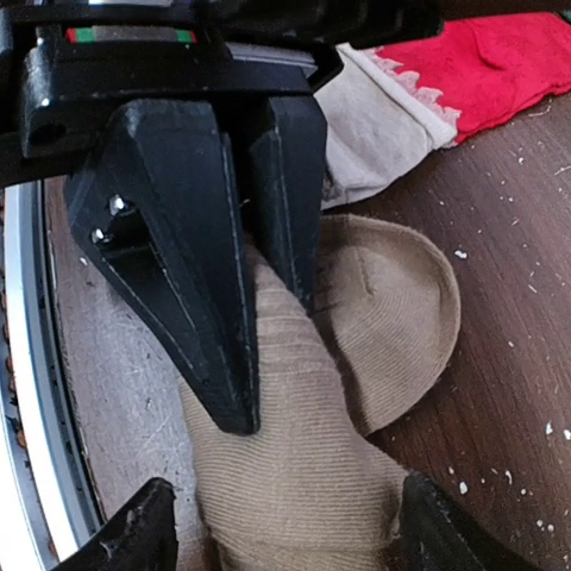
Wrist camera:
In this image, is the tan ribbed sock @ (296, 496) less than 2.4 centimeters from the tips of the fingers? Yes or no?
Yes.
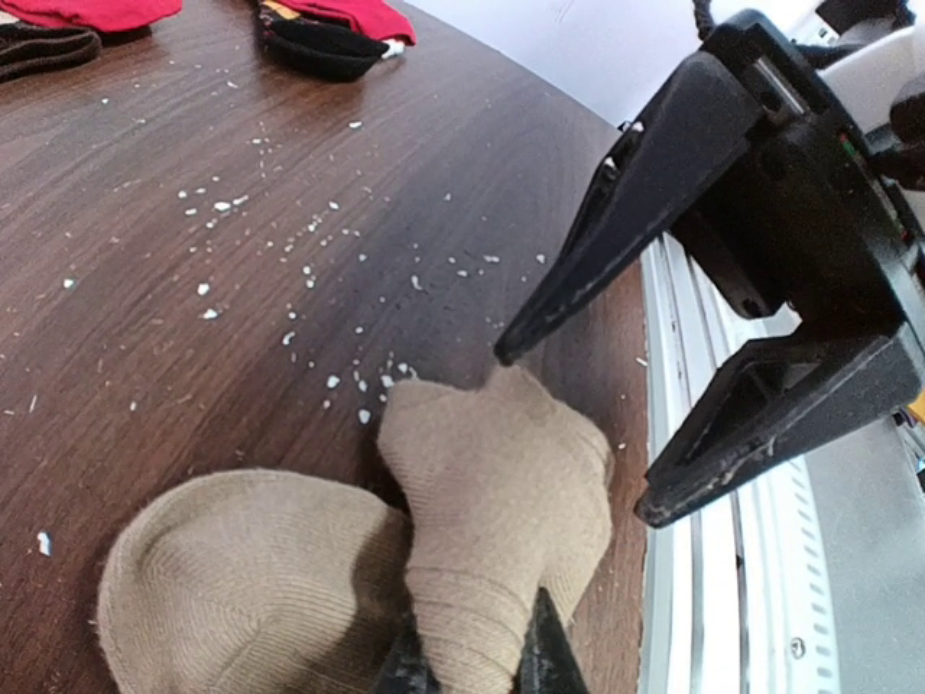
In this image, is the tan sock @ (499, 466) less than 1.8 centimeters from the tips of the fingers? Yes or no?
No.
